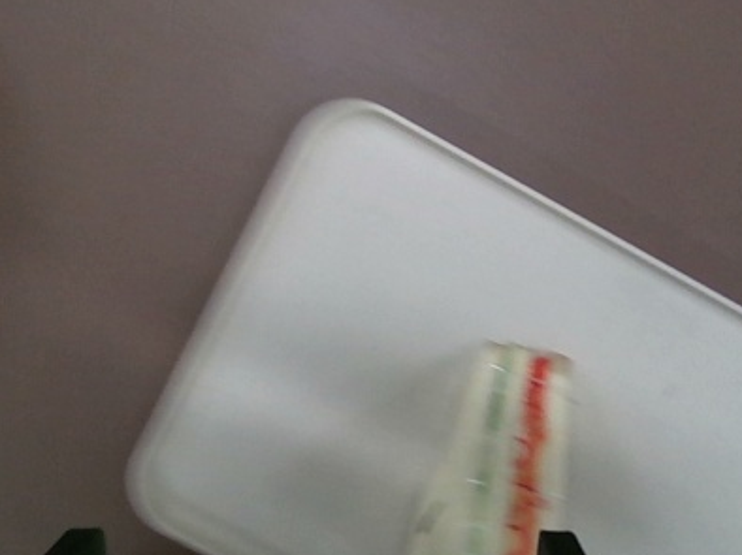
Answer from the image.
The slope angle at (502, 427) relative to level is 23 degrees.
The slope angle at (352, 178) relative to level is 1 degree.
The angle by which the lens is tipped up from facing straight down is 8 degrees.
